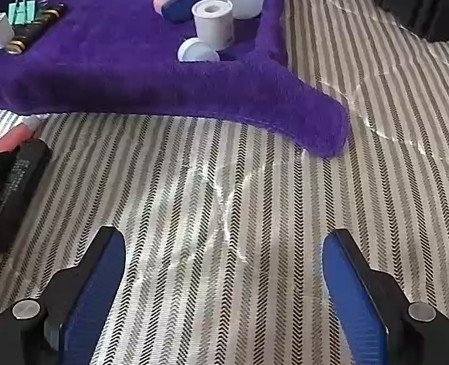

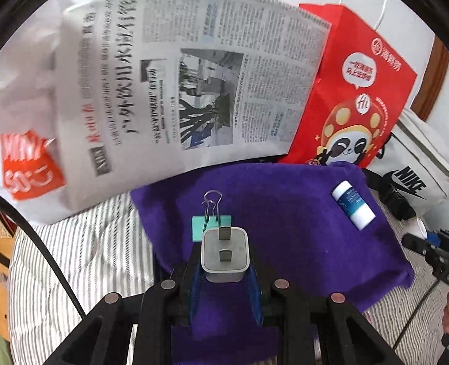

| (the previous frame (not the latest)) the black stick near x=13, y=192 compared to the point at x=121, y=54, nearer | The black stick near x=13, y=192. |
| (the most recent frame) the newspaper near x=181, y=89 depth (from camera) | 0.158m. |
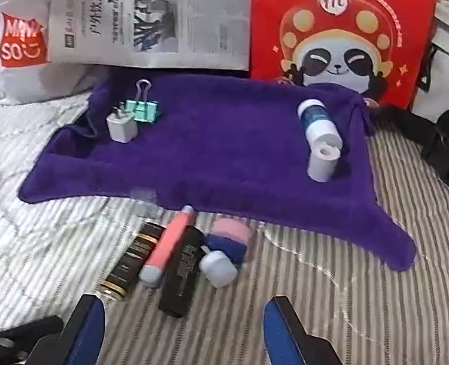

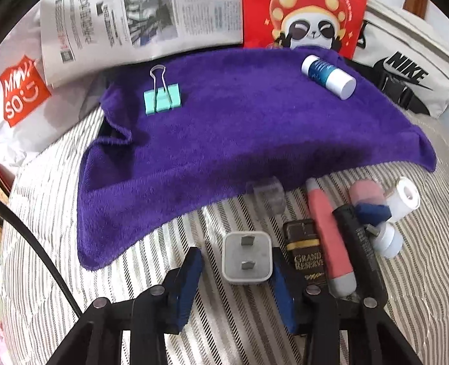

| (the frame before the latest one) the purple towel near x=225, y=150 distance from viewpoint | 0.411m. |
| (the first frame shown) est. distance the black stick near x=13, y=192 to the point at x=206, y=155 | 0.118m. |
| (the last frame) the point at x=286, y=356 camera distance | 0.080m. |
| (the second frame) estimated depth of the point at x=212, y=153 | 0.201m. |
